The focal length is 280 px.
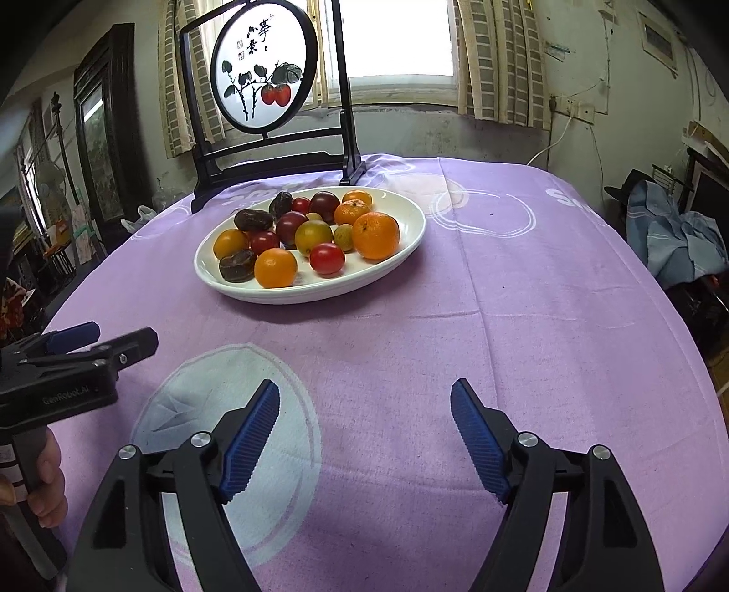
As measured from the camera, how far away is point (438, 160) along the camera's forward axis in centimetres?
51.4

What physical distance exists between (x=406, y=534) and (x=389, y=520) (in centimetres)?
1.2

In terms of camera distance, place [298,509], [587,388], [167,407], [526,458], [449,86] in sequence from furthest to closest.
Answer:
[449,86], [167,407], [587,388], [298,509], [526,458]

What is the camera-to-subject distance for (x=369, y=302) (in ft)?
0.78

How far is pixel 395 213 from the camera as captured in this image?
1.092 feet

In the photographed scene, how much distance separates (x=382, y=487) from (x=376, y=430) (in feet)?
0.12

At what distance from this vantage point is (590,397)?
14.2 centimetres

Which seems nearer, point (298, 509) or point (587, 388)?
point (298, 509)

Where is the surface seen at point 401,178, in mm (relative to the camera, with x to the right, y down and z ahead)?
(63, -231, 452)

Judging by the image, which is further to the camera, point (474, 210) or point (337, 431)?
point (474, 210)

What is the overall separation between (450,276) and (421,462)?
172 millimetres

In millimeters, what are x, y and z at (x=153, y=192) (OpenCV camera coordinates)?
(-1267, -699, 1208)

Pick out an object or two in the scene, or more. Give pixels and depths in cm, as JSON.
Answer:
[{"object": "black stand", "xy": [273, 159], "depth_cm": 48.9}, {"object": "white oval plate", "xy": [300, 296], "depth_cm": 20.5}, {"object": "yellow-orange tomato", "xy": [275, 267], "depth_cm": 22.5}, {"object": "orange mandarin", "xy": [376, 234], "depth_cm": 24.4}]

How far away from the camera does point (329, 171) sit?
1.735 feet

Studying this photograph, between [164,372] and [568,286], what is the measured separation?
1.253 feet

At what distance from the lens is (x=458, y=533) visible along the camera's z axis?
0.336 ft

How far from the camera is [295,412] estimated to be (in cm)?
16.7

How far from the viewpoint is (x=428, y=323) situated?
0.21m
